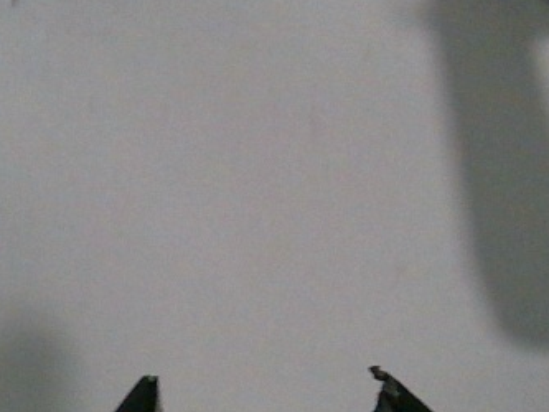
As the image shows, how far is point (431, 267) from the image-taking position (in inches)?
8.16

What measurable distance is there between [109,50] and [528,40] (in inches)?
6.39

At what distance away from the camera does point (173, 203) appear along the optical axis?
20.9 centimetres

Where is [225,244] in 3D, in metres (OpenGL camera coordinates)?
(-0.016, -0.012, -0.203)

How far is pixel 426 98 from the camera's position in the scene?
24.9 centimetres

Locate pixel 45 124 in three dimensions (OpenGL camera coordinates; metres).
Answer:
(-0.079, 0.028, -0.220)

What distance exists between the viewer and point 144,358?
17.8cm

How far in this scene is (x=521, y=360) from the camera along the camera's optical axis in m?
0.19

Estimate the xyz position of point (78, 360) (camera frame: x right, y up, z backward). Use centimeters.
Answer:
(-5.4, -4.3, -17.5)

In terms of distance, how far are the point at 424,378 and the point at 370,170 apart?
0.239ft

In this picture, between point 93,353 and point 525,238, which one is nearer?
point 93,353

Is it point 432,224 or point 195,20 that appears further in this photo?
point 195,20

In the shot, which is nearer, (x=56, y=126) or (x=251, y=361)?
(x=251, y=361)

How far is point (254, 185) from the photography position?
21.7cm

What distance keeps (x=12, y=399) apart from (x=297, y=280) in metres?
0.09

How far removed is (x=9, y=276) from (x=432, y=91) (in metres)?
0.16

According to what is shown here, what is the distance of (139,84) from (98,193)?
50 mm

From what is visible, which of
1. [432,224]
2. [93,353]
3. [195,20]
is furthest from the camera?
[195,20]

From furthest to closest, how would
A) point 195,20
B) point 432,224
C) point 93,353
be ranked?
point 195,20 → point 432,224 → point 93,353

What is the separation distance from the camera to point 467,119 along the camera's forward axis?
24.5cm

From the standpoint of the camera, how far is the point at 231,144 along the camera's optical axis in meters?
0.23

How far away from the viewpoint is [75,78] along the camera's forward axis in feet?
0.77

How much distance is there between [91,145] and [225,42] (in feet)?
0.23
